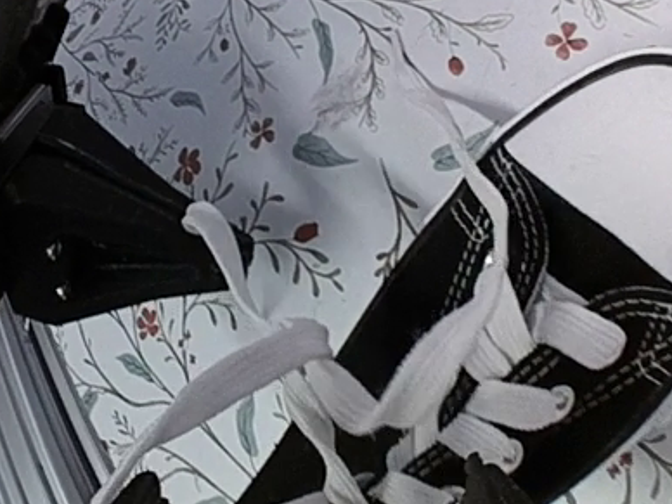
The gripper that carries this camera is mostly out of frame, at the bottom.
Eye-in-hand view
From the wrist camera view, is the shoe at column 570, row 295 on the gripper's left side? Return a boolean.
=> false
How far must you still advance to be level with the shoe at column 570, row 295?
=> 40 mm
